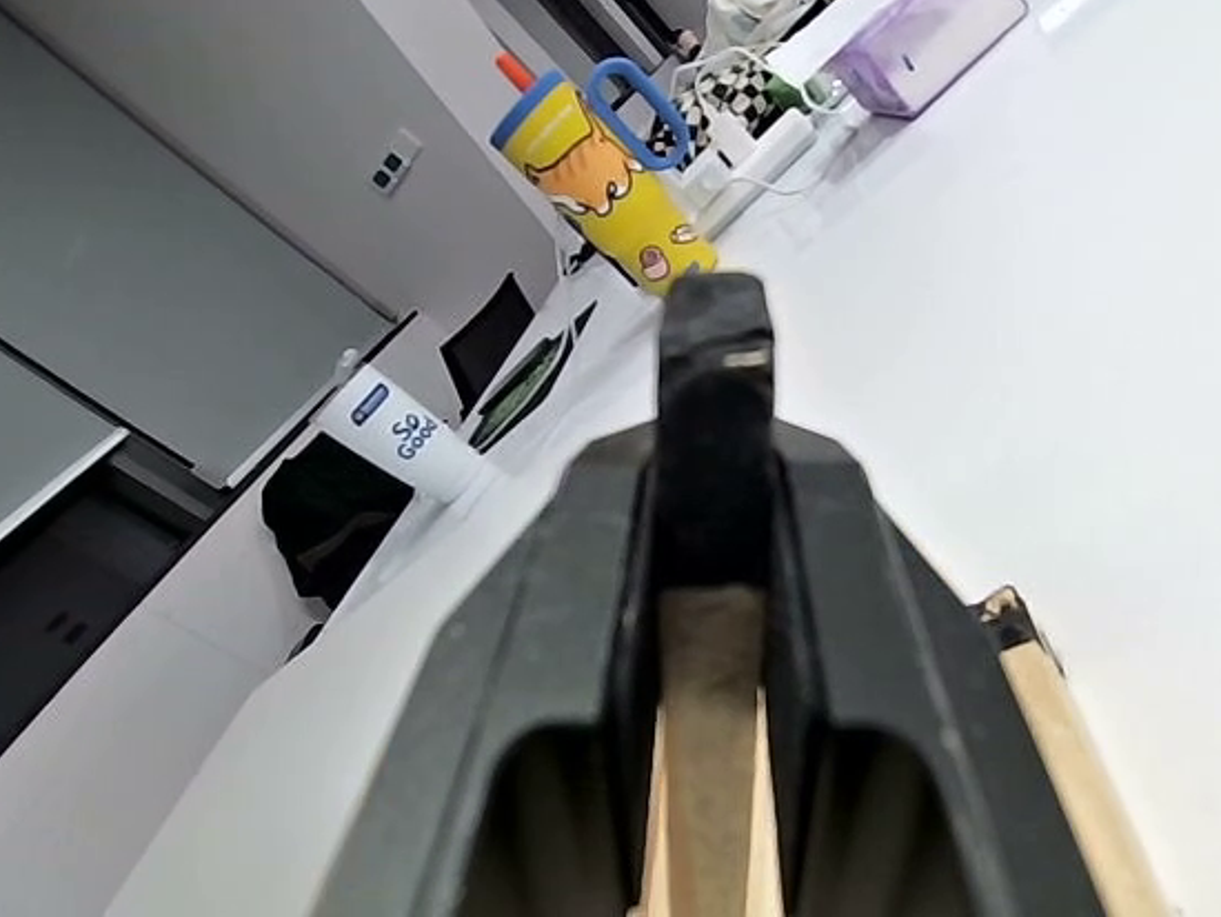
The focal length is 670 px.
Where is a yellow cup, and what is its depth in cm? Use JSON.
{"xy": [576, 149], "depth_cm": 53.8}
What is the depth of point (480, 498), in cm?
65.5
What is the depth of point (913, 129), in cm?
44.1
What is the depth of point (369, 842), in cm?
4.7
